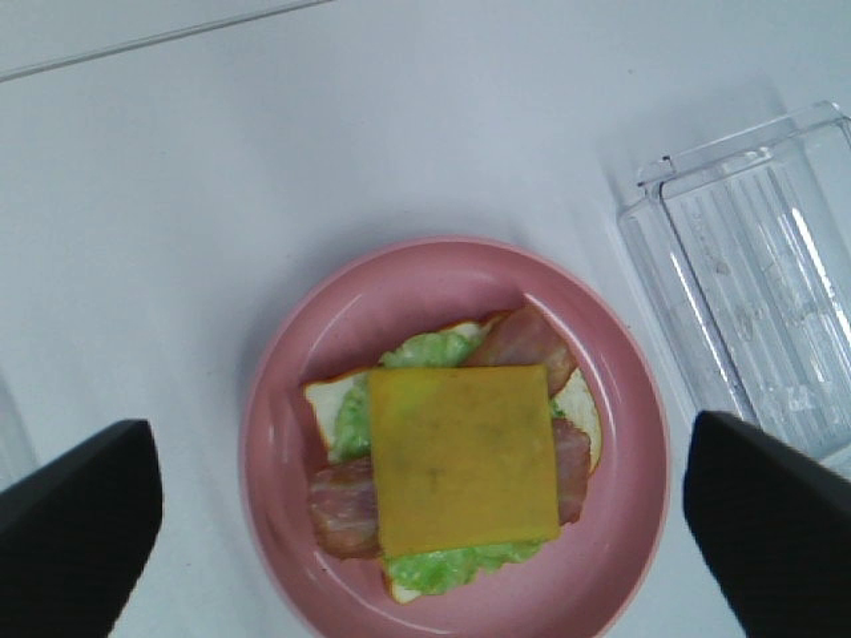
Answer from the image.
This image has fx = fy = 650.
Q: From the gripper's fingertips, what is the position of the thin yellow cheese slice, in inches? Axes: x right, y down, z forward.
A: (0.7, 1.3, 6.9)
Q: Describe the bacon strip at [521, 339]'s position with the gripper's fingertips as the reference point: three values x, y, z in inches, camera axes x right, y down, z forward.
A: (1.9, -0.3, 7.7)
